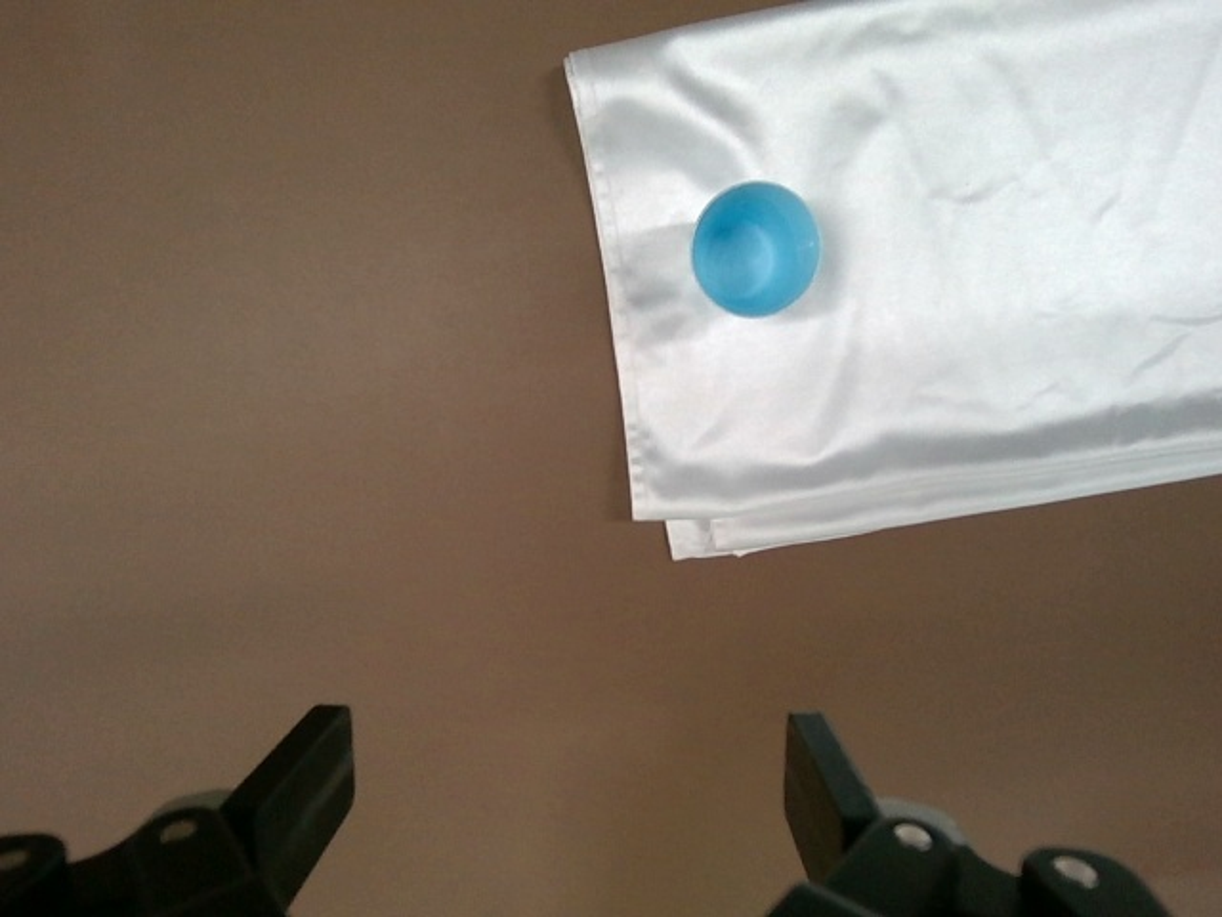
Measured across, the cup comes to 74 millimeters.
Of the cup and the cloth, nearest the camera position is the cup.
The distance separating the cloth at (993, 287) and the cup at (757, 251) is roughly 198 millimeters.
